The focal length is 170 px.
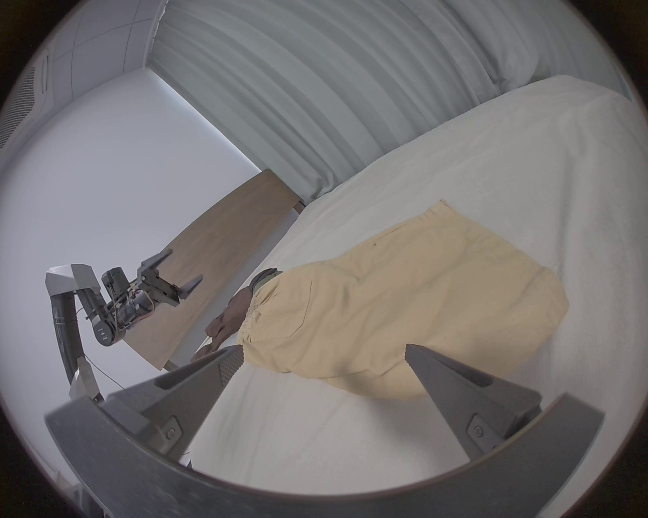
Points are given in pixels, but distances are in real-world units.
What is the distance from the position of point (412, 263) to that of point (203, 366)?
0.227 metres

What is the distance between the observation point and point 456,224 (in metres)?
0.196

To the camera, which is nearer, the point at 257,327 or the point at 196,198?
the point at 257,327

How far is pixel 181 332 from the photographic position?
720mm

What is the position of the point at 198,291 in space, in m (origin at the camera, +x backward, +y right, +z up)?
(-0.834, -0.691, -0.173)

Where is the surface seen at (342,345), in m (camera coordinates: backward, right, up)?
(-0.169, 0.019, -0.088)

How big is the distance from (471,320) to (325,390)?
0.539 ft

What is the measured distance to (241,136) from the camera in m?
1.102

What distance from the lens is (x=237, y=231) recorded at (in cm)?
106.3

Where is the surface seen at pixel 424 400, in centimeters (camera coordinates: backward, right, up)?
(-10.1, 7.8, -10.9)

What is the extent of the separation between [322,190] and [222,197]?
0.744m

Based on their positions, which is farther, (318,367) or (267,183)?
(267,183)

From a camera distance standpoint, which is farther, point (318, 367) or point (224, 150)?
point (224, 150)

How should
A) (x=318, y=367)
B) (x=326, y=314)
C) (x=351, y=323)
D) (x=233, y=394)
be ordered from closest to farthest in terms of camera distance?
1. (x=318, y=367)
2. (x=351, y=323)
3. (x=326, y=314)
4. (x=233, y=394)

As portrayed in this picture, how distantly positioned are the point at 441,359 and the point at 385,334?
8.3cm

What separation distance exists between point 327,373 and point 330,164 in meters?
1.237

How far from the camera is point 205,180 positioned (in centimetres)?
105.2

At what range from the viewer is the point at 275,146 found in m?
1.128

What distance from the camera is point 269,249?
3.834 ft

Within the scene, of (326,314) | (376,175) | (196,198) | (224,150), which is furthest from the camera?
(224,150)

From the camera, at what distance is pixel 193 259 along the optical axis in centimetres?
86.2

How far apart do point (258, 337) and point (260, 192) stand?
3.904 feet

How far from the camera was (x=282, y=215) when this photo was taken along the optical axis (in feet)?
4.238
